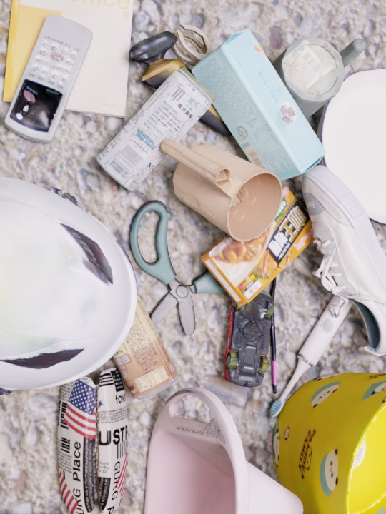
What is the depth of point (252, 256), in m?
0.782
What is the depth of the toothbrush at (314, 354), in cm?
82.2
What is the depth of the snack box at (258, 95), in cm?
76.9
